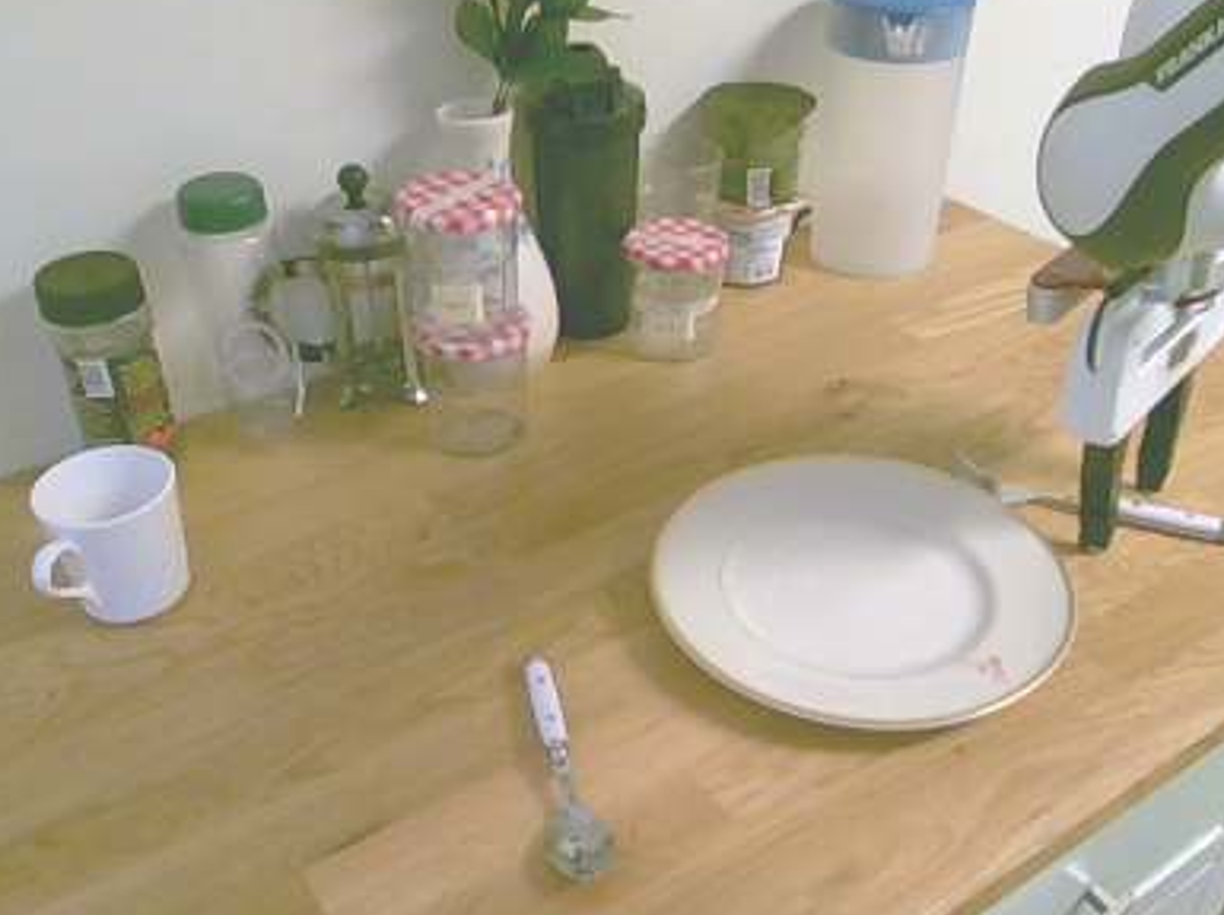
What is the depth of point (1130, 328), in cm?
70.6
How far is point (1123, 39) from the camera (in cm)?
69.8
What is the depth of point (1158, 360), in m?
0.753
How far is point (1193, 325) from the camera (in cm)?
78.3
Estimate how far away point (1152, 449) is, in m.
0.864
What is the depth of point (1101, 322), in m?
0.704
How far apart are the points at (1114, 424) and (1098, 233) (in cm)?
15.3
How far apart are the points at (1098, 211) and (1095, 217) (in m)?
0.004
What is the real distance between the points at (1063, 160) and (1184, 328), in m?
0.213
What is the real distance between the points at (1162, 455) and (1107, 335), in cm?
19.0
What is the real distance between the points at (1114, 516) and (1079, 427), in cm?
9.6
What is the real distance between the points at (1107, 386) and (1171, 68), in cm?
20.8
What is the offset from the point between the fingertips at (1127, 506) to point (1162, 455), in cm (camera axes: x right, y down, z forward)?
2.8, -3.5, 0.9
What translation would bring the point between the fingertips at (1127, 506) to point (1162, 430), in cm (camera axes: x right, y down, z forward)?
2.4, -5.2, 0.1
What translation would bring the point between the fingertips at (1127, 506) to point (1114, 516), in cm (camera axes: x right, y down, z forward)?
-2.9, 0.6, -4.9
